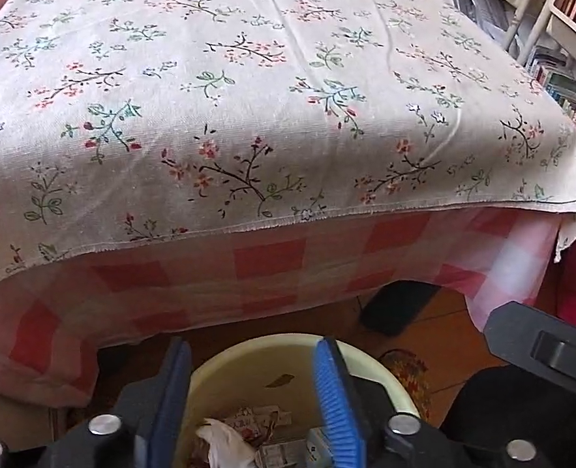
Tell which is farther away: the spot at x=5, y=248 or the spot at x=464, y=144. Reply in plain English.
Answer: The spot at x=464, y=144 lies farther out.
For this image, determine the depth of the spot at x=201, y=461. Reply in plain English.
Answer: 37.0 centimeters or so.
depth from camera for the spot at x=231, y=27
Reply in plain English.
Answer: That's 27.1 centimeters.
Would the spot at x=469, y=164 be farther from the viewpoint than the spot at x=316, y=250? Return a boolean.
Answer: false
